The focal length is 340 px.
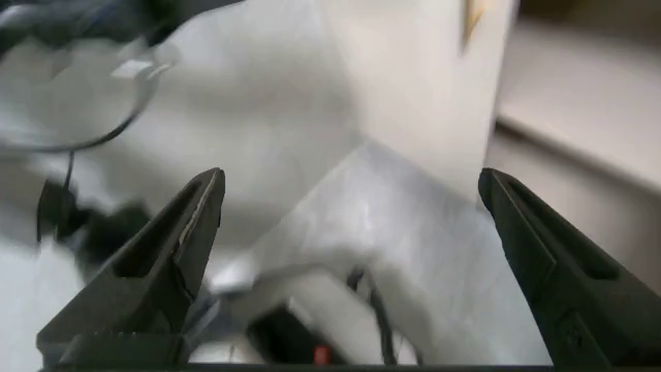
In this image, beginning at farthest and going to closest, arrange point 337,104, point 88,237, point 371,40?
point 337,104, point 371,40, point 88,237

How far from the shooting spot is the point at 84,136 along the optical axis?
0.580m

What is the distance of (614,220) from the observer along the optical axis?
0.677 m

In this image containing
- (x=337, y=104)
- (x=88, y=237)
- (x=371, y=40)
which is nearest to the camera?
(x=88, y=237)

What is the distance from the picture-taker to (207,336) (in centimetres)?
42.8

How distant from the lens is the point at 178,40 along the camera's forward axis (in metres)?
0.579

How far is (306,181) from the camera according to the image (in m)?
1.006

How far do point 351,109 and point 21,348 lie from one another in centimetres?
87.3

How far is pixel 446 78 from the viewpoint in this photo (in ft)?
1.719

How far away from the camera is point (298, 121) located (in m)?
0.842

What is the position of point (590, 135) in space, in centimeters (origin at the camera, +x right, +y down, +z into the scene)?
(39.3, -7.5, 50.5)

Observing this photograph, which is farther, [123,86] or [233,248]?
[233,248]

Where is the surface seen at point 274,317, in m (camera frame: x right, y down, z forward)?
(-0.102, 0.246, 0.627)

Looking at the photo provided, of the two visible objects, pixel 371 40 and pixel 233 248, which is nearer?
pixel 371 40

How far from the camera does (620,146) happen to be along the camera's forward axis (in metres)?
0.485

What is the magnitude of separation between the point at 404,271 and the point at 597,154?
523 millimetres

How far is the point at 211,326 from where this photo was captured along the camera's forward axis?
0.430m

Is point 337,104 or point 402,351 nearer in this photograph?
point 402,351

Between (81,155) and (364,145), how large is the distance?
0.731 meters

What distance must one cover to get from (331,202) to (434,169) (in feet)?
1.309

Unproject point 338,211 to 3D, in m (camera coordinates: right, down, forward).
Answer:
(0.028, 0.081, 1.051)

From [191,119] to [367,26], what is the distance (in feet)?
1.250

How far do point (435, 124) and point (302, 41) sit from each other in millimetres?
332
